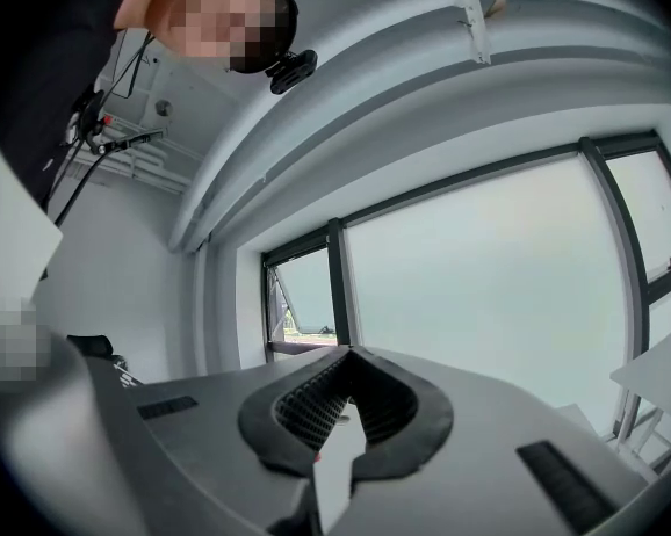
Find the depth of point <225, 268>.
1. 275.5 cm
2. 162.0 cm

2

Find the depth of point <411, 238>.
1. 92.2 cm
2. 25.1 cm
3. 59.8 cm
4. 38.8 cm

1

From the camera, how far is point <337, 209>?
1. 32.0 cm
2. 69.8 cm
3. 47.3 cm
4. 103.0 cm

4

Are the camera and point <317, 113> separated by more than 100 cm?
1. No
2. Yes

1

